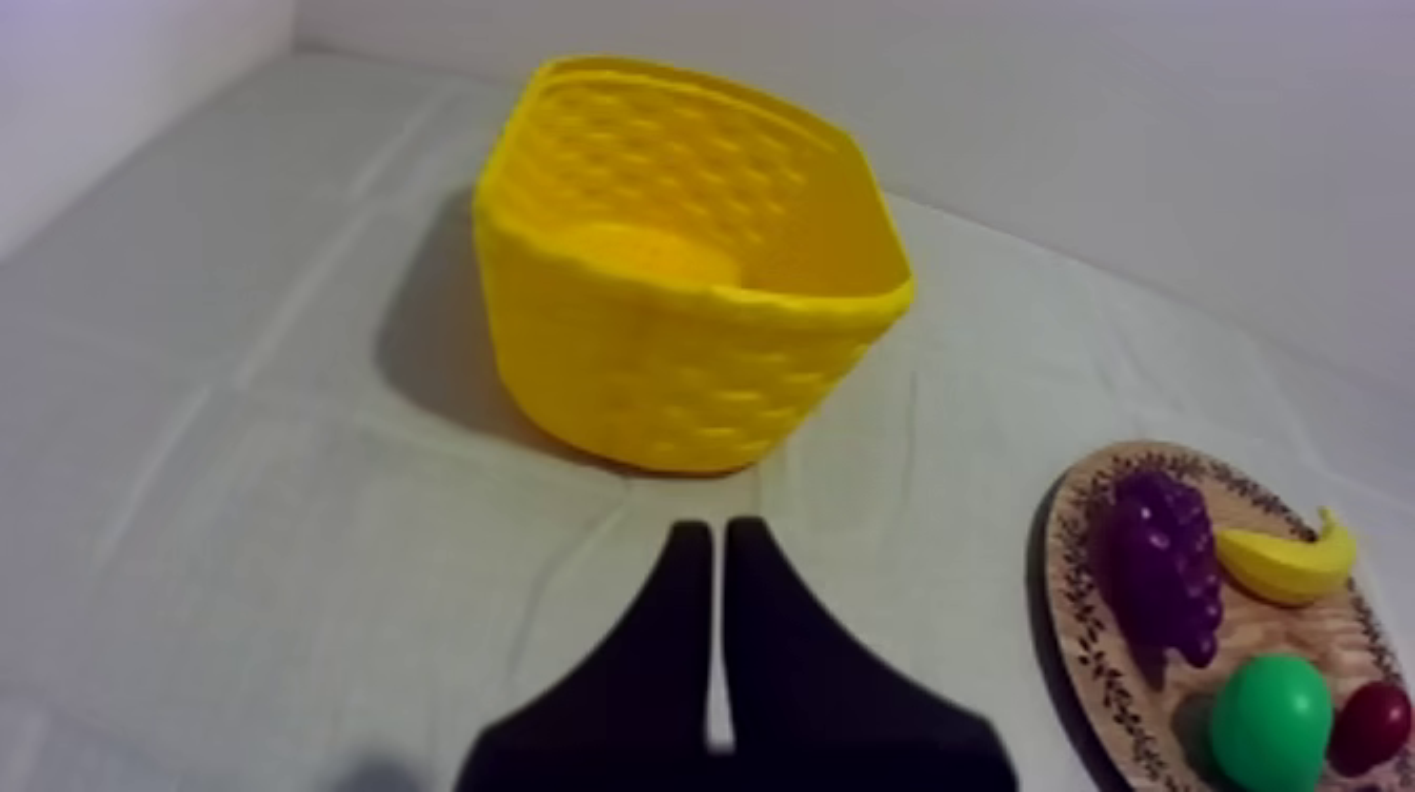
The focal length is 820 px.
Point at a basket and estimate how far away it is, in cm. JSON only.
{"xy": [601, 224], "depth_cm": 52.1}
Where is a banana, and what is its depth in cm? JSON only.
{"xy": [1289, 569], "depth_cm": 41.3}
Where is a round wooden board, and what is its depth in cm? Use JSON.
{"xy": [1146, 700], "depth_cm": 34.2}
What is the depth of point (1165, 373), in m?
0.623
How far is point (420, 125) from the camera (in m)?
0.622
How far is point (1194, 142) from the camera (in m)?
0.660
